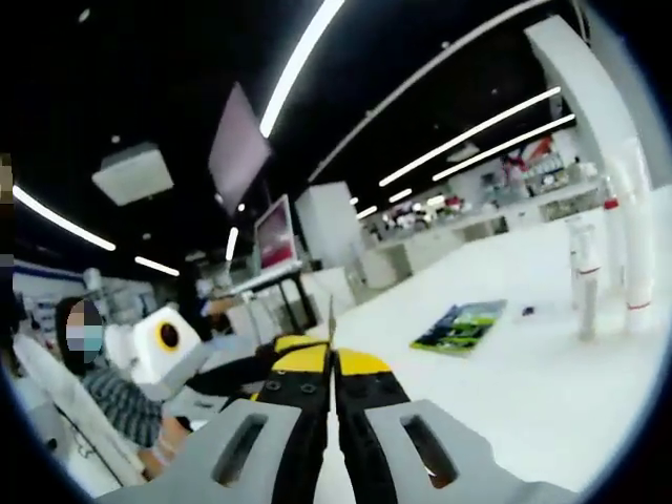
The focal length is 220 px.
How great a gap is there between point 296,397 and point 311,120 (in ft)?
11.05

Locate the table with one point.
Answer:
(545,389)

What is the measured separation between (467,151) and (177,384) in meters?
5.50

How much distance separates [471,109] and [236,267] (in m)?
6.24

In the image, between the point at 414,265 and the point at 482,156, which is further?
the point at 482,156

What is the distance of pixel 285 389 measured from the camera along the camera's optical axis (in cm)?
6.8

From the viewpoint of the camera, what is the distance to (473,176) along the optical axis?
13.341ft

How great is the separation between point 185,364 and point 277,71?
249.7 cm

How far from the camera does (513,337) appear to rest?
0.20 meters

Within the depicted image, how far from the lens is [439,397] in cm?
17.9

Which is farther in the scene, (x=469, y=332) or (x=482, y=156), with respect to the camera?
(x=482, y=156)

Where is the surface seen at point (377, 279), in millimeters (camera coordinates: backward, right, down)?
(-3713, 736, 479)

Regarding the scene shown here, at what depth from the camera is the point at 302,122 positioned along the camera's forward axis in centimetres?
280.4

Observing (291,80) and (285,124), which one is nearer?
(291,80)

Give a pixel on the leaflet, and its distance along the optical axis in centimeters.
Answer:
[459, 324], 30.8 centimeters

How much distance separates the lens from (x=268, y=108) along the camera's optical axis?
1.91 metres

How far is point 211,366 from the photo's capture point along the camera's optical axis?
0.16 meters

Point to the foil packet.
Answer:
(331, 320)

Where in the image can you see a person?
[100, 383]

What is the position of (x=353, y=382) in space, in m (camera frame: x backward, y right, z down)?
(-0.072, 0.007, 0.049)

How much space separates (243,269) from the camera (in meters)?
5.24
